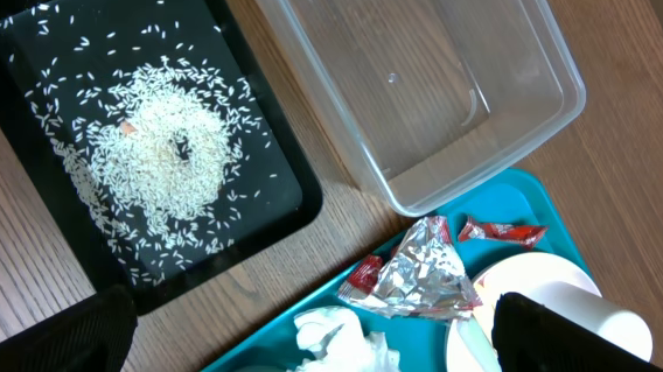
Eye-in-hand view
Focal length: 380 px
Operator: How far forward, along the gripper's axis, is the plate seen at (x=528, y=271) from the tips of the jaws (inches)?
Robot: 8.7
Operator: Determine the axial distance between the fingertips and the foil seen at (x=421, y=288). In inches, please.
Robot: 7.1
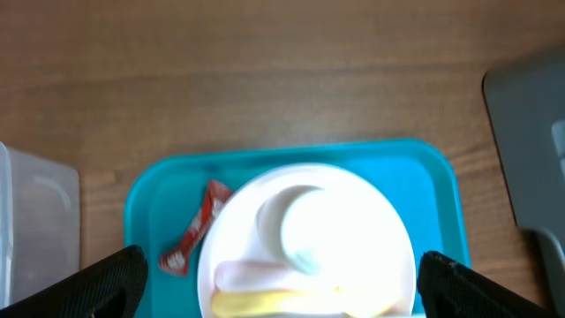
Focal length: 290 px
Operator: How far forward, along the gripper's axis, is the teal tray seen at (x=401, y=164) from the tips of the jaws (inches)?
Robot: 7.1
Operator: Determine the axial distance between the fingertips and the red wrapper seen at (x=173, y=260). In inches, please.
Robot: 4.1
